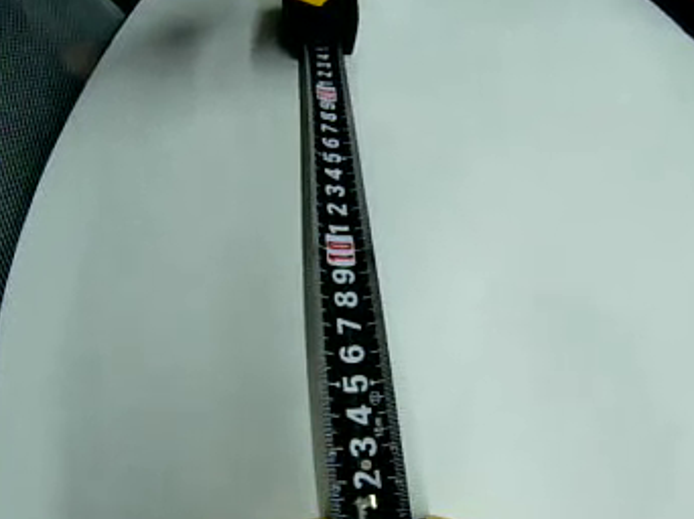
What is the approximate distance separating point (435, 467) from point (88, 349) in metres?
0.143

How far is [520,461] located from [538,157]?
0.468ft

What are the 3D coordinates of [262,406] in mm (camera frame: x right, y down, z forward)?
(-30, 50, 140)

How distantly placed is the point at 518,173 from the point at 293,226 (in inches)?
4.17

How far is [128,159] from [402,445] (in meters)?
0.189

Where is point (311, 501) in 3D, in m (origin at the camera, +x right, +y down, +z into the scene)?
(-0.013, 0.078, 0.124)

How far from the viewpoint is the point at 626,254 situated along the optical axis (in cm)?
16.6

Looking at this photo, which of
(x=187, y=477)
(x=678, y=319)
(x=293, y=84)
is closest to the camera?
(x=187, y=477)

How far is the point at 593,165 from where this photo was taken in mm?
192

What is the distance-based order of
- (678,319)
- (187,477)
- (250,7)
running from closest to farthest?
(187,477)
(678,319)
(250,7)

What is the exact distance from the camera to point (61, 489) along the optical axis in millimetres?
123

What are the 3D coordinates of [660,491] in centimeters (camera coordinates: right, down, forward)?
(12.1, 8.7, 11.5)

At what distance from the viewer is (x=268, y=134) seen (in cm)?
20.3

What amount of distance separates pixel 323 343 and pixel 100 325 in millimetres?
96

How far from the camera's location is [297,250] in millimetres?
170

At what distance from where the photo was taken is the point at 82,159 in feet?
0.675

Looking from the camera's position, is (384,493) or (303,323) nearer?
(384,493)

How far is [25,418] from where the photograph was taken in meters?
0.137

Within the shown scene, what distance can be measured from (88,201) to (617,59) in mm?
353

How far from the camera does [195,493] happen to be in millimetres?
125

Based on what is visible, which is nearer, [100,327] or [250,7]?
[100,327]

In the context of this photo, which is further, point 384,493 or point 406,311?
point 406,311

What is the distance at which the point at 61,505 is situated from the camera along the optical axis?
12.0 centimetres
